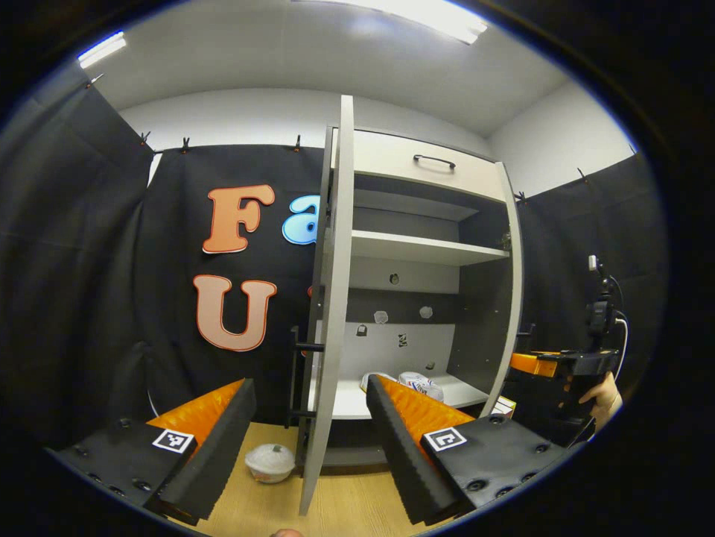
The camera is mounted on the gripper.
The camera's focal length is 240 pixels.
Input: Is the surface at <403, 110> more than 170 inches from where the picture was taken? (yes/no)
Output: no
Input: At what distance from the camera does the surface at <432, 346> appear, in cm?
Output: 80.9 centimeters
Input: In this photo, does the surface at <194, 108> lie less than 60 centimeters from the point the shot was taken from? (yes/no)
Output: no
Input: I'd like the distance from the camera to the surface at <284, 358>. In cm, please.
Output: 79.9 centimeters
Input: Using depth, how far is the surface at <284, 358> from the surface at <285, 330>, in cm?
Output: 12.8 centimeters
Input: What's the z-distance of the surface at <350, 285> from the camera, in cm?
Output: 76.7 centimeters
